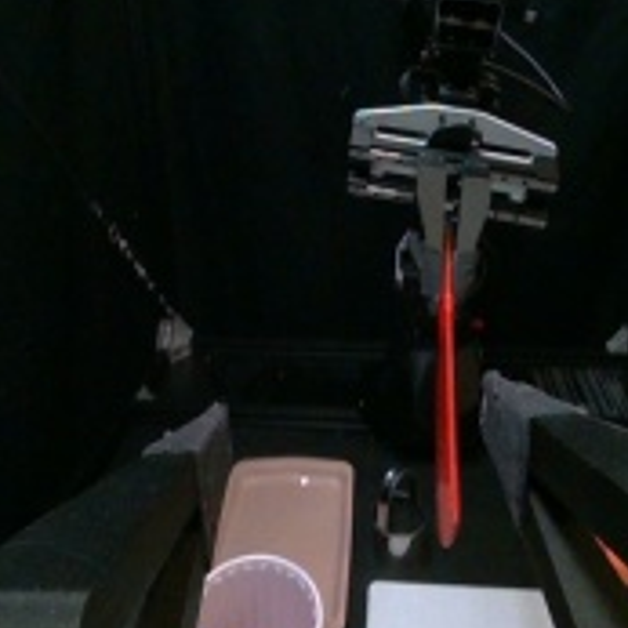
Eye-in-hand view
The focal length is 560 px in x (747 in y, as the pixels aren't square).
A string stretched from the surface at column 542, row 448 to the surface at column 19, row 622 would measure 9 cm.
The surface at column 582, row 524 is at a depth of 10 cm.
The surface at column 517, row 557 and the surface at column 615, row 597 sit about 40 cm from each other.
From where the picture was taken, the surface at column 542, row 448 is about 11 cm away.
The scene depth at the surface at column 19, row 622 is 7 cm.
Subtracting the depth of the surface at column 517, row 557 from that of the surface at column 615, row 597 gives -37 cm.
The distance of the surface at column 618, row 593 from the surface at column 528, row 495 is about 2 cm.
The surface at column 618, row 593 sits 11 cm from the camera.
